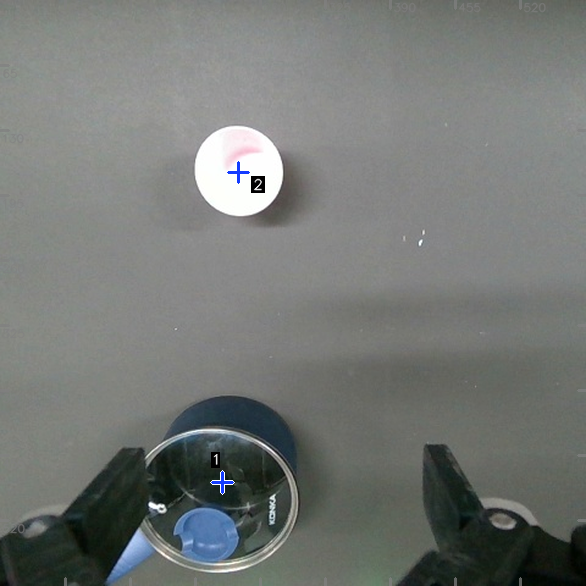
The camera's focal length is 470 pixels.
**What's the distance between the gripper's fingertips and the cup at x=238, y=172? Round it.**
about 38 cm

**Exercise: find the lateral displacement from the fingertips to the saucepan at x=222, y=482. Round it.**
left 9 cm

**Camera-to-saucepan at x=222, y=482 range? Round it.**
about 50 cm

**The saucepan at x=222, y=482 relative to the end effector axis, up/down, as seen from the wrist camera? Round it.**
down 16 cm

